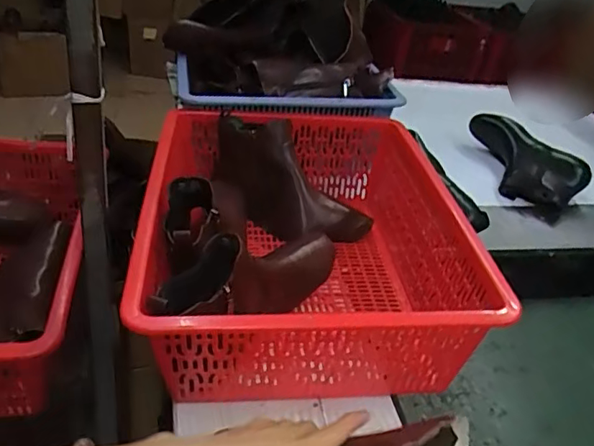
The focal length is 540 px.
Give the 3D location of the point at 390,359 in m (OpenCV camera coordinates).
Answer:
(0.093, 0.136, 0.545)

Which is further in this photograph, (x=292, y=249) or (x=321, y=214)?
(x=321, y=214)

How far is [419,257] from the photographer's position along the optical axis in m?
0.717

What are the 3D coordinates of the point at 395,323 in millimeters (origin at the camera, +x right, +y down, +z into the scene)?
(89, 90, 490)

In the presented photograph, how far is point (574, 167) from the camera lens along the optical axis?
1.053 m

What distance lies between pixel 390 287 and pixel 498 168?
1.920ft

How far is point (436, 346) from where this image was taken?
1.762ft

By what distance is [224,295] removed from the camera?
0.515 meters

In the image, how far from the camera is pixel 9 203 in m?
0.889

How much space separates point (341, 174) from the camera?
0.916 m

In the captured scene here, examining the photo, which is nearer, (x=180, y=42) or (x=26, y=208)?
(x=26, y=208)

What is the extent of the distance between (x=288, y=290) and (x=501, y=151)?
0.747 meters

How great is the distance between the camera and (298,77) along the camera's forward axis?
89.2 centimetres

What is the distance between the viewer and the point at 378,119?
0.875 metres

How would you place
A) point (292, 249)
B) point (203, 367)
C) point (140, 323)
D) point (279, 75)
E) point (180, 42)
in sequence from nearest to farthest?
1. point (140, 323)
2. point (203, 367)
3. point (292, 249)
4. point (279, 75)
5. point (180, 42)

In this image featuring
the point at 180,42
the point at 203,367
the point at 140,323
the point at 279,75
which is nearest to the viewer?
the point at 140,323

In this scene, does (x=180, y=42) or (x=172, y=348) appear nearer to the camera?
(x=172, y=348)

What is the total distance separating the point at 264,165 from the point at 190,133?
0.411 ft

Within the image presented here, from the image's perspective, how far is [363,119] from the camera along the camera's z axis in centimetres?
87.6

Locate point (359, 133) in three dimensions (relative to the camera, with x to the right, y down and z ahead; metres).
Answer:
(0.103, -0.146, 0.887)

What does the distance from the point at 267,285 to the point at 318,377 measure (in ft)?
0.364

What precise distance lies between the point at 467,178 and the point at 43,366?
0.957 metres
